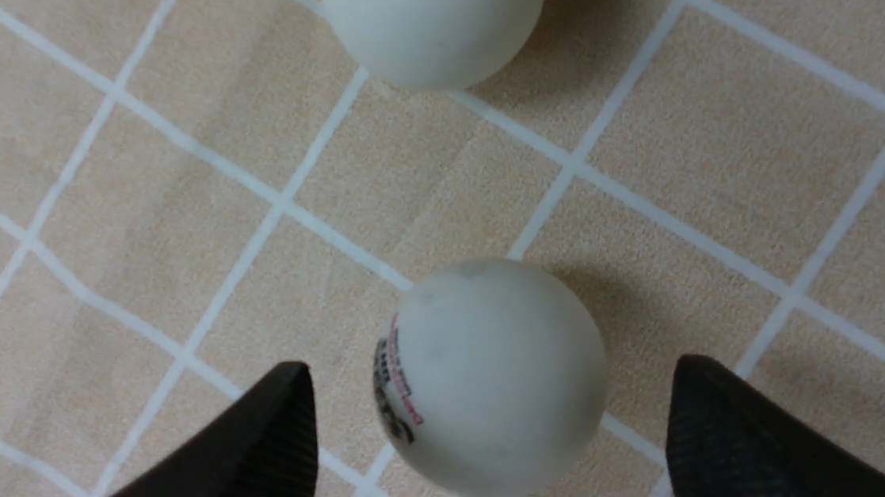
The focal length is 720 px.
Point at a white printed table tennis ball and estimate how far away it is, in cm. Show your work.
Location: (490, 349)
Endpoints: (374, 384), (604, 371)
Apparent span = sqrt((604 - 374)^2 + (384 - 371)^2) = 230 px
Real span: about 3.7 cm
Distance = focal length * real span / apparent span = 720 * 3.7 / 230 = 11.6 cm
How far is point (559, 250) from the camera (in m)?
0.143
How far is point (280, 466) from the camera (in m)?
0.101
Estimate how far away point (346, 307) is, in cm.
15.0
